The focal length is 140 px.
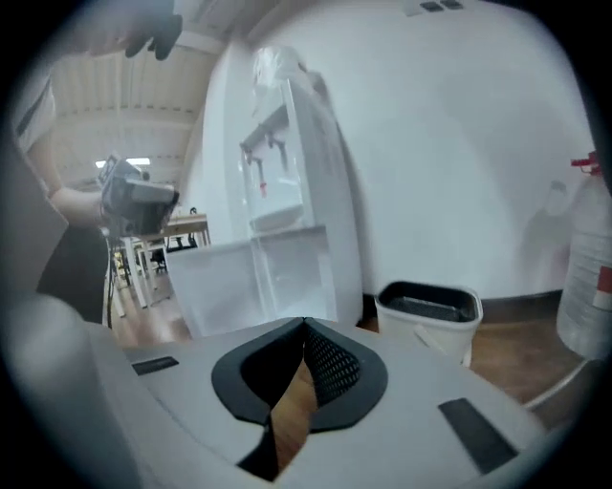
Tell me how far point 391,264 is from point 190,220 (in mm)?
1698

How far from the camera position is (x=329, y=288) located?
375mm

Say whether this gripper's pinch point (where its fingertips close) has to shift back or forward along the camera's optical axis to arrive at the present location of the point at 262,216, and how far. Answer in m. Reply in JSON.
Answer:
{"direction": "forward", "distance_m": 0.269}

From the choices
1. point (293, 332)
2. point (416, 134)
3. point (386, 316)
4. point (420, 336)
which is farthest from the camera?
point (416, 134)

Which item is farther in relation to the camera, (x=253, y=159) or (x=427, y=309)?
(x=253, y=159)

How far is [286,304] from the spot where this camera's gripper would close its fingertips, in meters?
0.466

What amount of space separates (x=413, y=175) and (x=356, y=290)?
17.81 inches

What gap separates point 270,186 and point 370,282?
1.699 feet

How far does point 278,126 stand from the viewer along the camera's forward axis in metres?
0.369

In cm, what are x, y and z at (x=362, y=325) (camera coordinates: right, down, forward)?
(22.7, 33.5, 50.8)

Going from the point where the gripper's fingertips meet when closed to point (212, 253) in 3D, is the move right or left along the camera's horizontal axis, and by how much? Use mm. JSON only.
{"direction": "left", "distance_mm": 285}

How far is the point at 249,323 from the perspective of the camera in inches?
19.12

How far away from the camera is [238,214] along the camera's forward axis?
0.761m

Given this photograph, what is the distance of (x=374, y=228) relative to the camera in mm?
505

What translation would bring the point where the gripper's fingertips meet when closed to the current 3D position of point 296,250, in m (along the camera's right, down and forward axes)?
(-0.020, -0.026, 0.322)

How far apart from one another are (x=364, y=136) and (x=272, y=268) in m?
0.623

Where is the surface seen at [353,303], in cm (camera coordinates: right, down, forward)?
(16.5, 21.6, 46.9)

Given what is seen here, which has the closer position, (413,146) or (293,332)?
(293,332)

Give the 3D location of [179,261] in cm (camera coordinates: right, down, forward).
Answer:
(-34.8, 5.4, 31.9)

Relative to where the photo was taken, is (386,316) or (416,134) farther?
(416,134)

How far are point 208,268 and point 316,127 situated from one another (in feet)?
1.781

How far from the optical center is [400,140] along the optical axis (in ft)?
1.275

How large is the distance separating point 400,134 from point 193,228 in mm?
2071

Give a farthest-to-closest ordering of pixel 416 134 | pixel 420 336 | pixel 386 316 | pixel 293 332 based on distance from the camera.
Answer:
pixel 416 134 → pixel 386 316 → pixel 420 336 → pixel 293 332

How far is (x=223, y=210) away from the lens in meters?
0.772

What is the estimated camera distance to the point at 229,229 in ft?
2.432

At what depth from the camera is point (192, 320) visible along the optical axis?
12.83 inches
